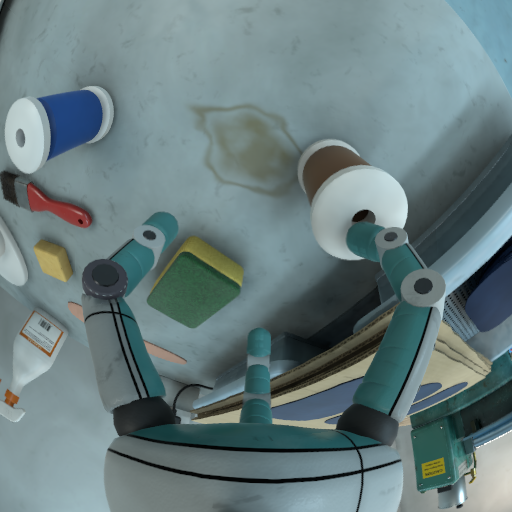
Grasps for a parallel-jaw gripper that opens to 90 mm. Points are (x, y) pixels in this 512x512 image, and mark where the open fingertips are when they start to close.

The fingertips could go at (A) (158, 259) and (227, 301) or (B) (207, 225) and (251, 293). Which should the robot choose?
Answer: A

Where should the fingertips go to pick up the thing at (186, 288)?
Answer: [[175, 243], [242, 285]]

